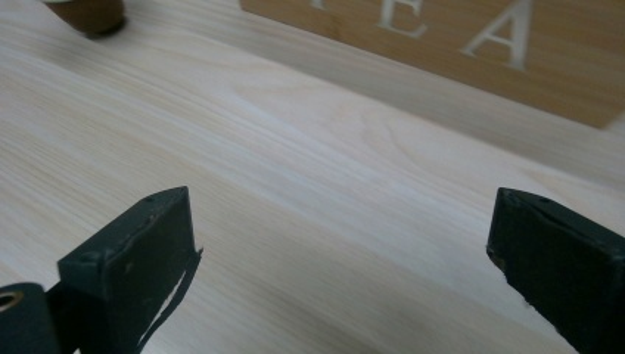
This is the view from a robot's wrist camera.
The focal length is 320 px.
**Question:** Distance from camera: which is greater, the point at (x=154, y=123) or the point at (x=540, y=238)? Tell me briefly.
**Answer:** The more distant is the point at (x=154, y=123).

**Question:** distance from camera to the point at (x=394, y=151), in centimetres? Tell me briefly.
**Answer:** The point at (x=394, y=151) sits about 16.2 centimeters away.

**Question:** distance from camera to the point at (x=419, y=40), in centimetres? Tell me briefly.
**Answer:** Looks like 17.5 centimeters.

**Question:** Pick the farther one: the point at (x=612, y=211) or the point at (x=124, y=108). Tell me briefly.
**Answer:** The point at (x=124, y=108) lies farther out.

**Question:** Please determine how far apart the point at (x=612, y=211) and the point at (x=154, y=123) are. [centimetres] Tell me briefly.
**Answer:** About 22.9 centimeters.

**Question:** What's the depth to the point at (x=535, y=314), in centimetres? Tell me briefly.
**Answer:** Close to 12.3 centimeters.

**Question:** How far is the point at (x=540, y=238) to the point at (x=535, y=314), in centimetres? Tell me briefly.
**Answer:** Looks like 7.1 centimeters.

